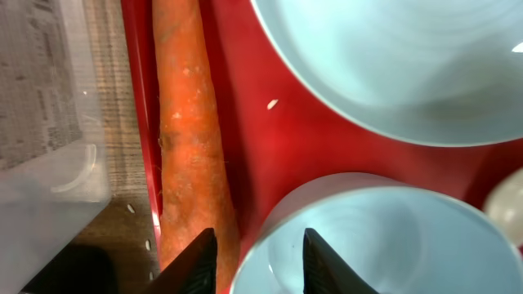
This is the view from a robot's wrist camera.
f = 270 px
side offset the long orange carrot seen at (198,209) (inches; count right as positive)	-1
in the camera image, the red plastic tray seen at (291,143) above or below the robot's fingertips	above
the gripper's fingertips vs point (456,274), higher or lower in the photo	higher
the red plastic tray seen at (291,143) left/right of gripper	right
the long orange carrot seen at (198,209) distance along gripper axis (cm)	2
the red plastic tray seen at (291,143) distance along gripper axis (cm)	5
